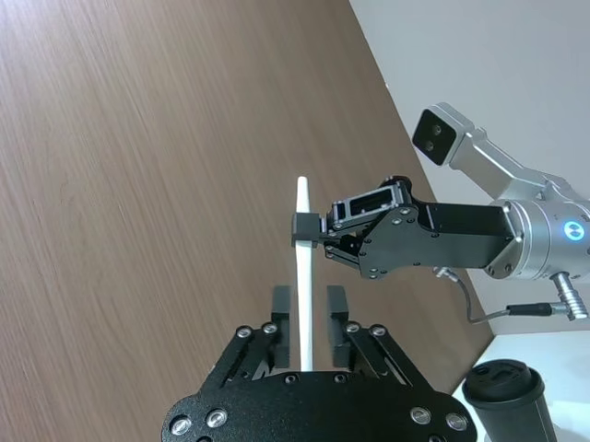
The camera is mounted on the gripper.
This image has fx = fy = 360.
Operator: Let me know how far beyond the point at (520,229) the point at (440,22) sits along the viewing direction.
Robot: Roughly 42.9 cm.
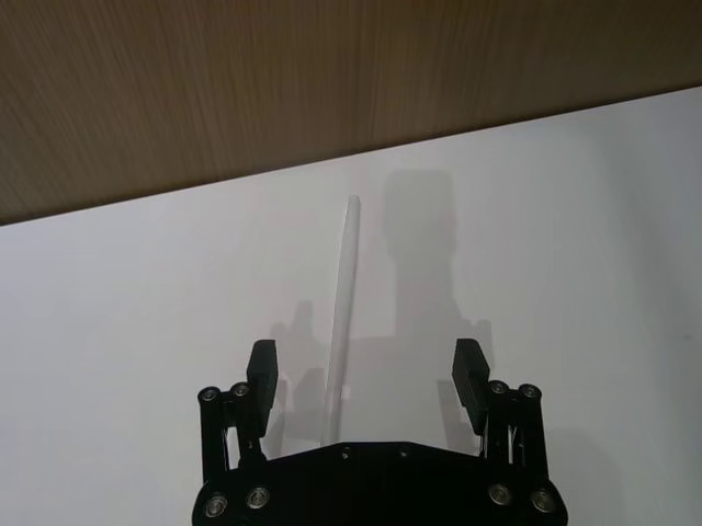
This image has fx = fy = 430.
Operator: Let me know how far beyond the point at (681,290) the point at (333,39) sits along the viewing direction.
Robot: Roughly 4.4 cm.
